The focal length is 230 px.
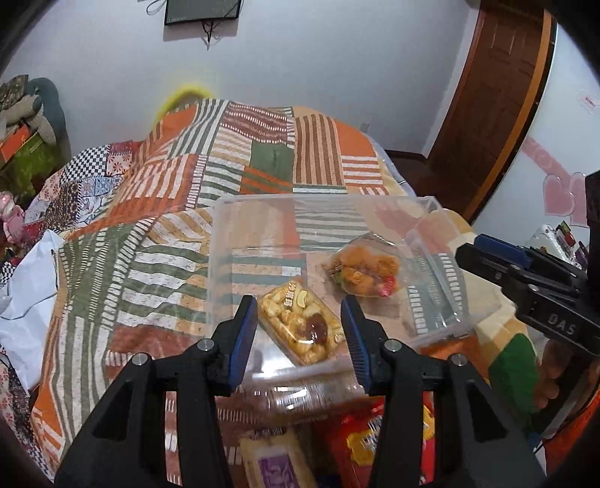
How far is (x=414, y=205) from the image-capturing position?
0.253m

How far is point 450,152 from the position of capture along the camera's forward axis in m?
1.706

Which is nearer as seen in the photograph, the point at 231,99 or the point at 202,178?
the point at 202,178

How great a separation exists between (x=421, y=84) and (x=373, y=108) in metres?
0.550

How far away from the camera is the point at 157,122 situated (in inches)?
41.75

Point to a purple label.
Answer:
(273,466)

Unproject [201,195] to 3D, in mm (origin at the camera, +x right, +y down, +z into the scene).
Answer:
(-175, -84, 375)

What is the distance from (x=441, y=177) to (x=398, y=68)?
1.114 meters

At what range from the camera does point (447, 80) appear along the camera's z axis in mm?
1394

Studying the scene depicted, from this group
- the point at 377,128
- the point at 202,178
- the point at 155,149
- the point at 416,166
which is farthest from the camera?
the point at 416,166

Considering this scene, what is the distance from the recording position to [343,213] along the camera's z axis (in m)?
0.242

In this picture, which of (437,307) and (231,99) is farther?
(231,99)

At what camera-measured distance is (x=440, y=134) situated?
1.764 meters

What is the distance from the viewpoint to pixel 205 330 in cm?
19.1

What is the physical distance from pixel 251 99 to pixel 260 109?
0.819 meters

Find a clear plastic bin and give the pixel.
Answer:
(419, 240)

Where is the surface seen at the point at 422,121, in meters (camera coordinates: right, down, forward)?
(1.148, -1.150, 1.733)

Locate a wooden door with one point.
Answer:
(494,94)

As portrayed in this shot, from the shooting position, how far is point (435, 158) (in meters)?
1.895

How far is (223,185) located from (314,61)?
1.279 meters
